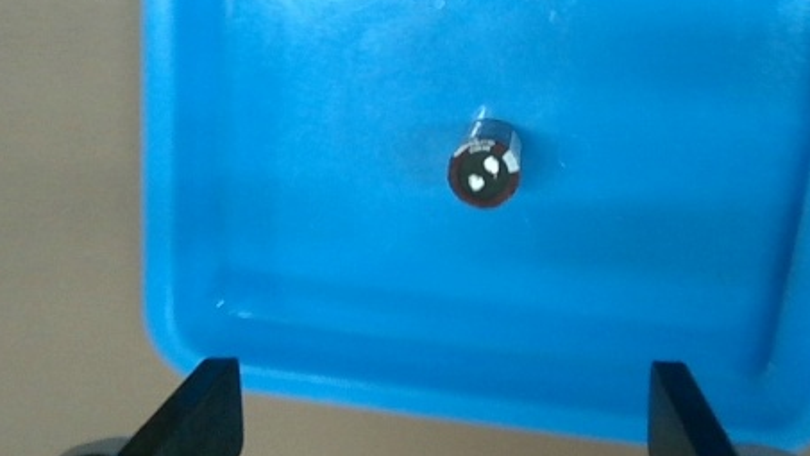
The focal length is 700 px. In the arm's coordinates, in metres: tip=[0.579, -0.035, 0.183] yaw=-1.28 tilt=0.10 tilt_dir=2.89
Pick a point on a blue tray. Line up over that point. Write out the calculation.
Blue tray: pixel (694, 33)
Spot straight below the gripper: (485, 203)
Offset right in the picture ~ 0.097 m
Offset up in the picture ~ 0.081 m
Picture right, in the arm's axes = (cos(yaw), sin(yaw)) = (cos(-1.28), sin(-1.28)) = (0.287, -0.958)
Picture up, in the arm's axes = (-sin(yaw), cos(yaw)) = (0.958, 0.287)
Move = offset right * picture right + offset up * picture up = 0.097 * (0.287, -0.958) + 0.081 * (0.958, 0.287) = (0.105, -0.070) m
New position = tip + move = (0.579, -0.035) + (0.105, -0.070) = (0.684, -0.105) m
Distance to move = sqrt(0.105**2 + (-0.070)**2) = 0.126 m
Lined up already (within 0.02 m)? 0.126 >= 0.02, so no
